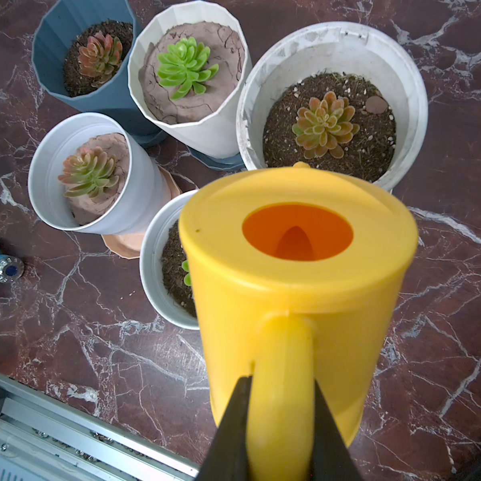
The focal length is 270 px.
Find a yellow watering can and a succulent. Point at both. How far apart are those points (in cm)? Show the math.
Yellow watering can: pixel (291, 313), depth ≈ 7.6 cm
Succulent: pixel (182, 64), depth ≈ 28.6 cm
Difference across the image ≈ 21.8 cm
Depth difference = 28.6 − 7.6 = 21.0 cm
Straight-line distance = √(difference across the image² + depth difference²) = √(21.8² + 21.0²) = 30.3 cm
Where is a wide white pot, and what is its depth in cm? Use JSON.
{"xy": [339, 47], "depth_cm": 26.1}
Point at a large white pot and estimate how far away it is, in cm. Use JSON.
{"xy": [209, 136], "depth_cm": 30.6}
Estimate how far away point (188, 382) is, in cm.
37.6
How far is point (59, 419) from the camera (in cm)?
40.1
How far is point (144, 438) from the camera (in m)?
0.38
